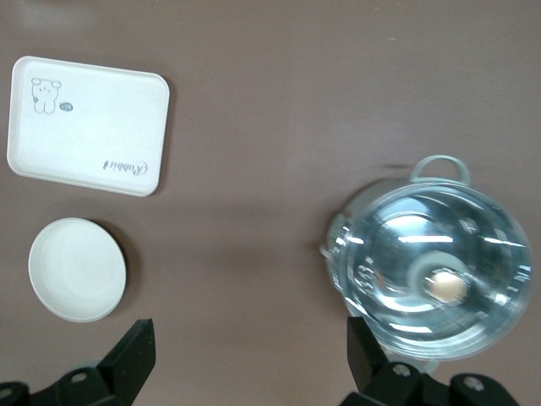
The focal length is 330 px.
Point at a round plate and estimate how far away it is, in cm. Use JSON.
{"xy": [77, 269], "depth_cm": 62.5}
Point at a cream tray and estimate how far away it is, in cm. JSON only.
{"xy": [84, 127], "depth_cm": 59.0}
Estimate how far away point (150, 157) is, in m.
0.583
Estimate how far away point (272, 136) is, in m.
0.558
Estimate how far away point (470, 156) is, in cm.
52.4
